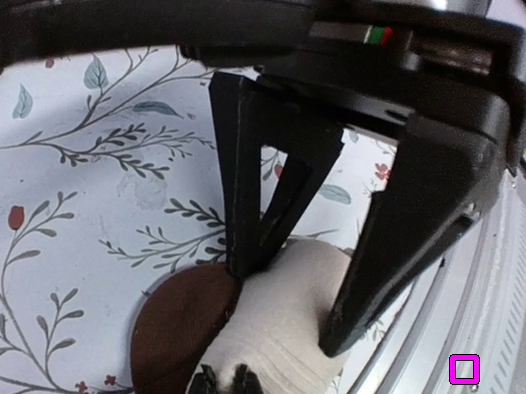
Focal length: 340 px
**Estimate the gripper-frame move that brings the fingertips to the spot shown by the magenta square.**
15.0 cm to the right / 6.7 cm down / 4.0 cm forward

